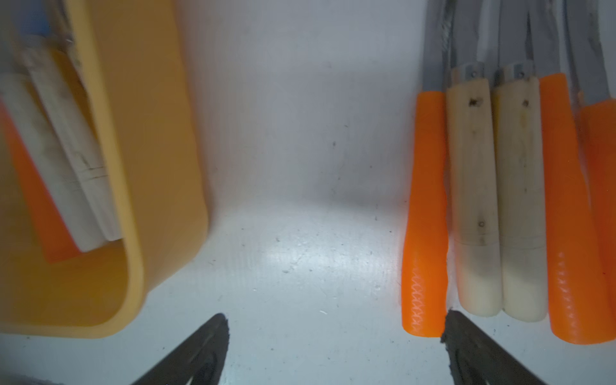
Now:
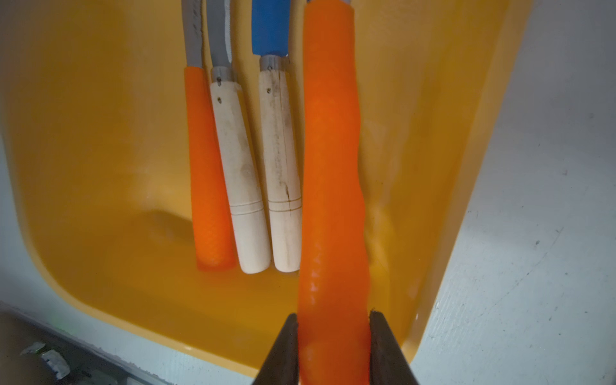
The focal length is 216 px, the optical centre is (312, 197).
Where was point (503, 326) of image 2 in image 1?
[324, 236]
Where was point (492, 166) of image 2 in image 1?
[254, 79]
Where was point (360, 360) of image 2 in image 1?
moved
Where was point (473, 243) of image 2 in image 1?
[268, 161]
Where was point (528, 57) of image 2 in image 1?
out of view
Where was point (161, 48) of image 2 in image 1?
out of view
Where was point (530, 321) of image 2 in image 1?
[344, 223]
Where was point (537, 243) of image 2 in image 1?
[320, 140]
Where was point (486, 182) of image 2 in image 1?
[255, 96]
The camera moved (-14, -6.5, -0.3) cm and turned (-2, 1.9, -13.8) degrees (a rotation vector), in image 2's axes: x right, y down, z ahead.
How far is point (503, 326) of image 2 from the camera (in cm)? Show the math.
Same point in image 1: (324, 236)
Lens distortion: small, but non-square pixels can throw off triangulation
Depth by eye ≈ 15.5 cm
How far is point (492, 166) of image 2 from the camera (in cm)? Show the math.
Same point in image 1: (254, 79)
Lens distortion: small, but non-square pixels can throw off triangulation
Depth by eye ≈ 13.9 cm
